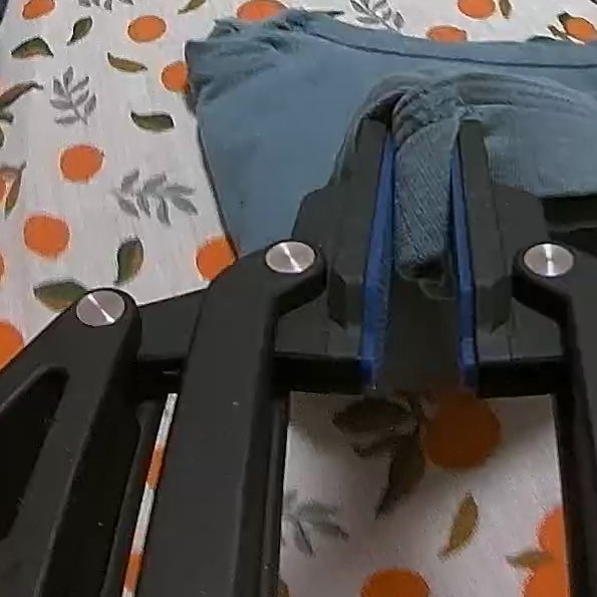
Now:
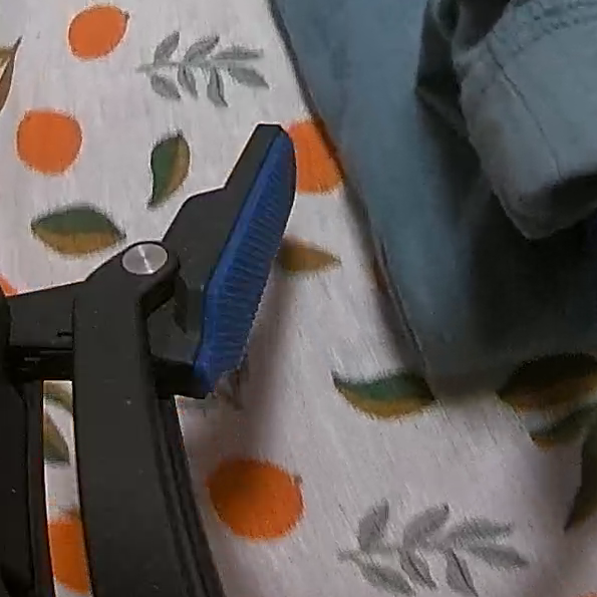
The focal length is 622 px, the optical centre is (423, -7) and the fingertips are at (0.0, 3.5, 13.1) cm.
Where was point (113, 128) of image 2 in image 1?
[92, 231]
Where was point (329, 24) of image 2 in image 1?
[239, 174]
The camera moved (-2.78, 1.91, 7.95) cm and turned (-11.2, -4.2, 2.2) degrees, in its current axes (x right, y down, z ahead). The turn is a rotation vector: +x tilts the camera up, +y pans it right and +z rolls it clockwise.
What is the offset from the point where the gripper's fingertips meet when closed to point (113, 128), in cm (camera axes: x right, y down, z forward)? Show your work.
Same point in image 1: (92, 231)
Lens distortion: too large to triangulate
Depth ≈ 14.9 cm
Right of the camera ≈ -8.3 cm
Down from the camera ≈ 3.6 cm
From the fingertips = (right, down, depth) - fingertips = (-8.3, 3.6, 14.9) - (0.0, 3.5, 13.1) = (-8.3, 0.1, 1.8) cm
If I closed now, would that point be between the fingertips? no
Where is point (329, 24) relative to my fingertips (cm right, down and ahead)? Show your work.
Same point in image 1: (239, 174)
Lens distortion: too large to triangulate
Depth ≈ 15.5 cm
Right of the camera = (x - centre x) · depth / focal length = (329 - 423) · 15.5 / 622 = -2.3 cm
Down from the camera = (y - centre y) · depth / focal length = (24 - (-7)) · 15.5 / 622 = 0.8 cm
From the fingertips = (right, down, depth) - fingertips = (-2.3, 0.8, 15.5) - (0.0, 3.5, 13.1) = (-2.3, -2.7, 2.4) cm
If I closed now, would that point be between the fingertips? no
